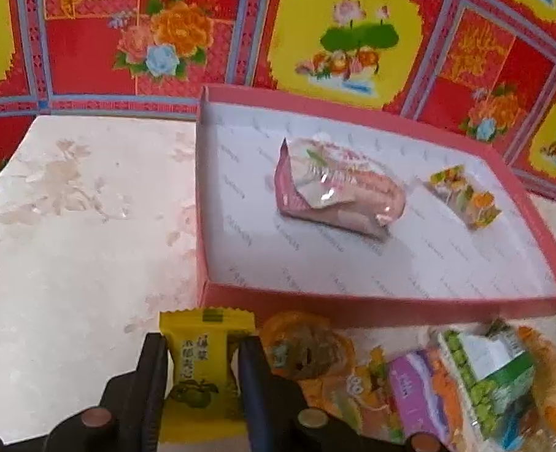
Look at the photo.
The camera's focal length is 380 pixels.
Under 0.5 metres from the camera, pixel (278,74)? (yes/no) -> Yes
Under 0.04 metres from the camera, pixel (305,423)? (yes/no) -> No
Under 0.19 metres from the camera, pixel (464,27)? (yes/no) -> No
Under 0.1 metres from the camera, pixel (126,401)? (yes/no) -> Yes
Under 0.06 metres from the camera, pixel (31,383)? (yes/no) -> No
Under 0.3 metres from the camera, pixel (113,268)? (yes/no) -> Yes
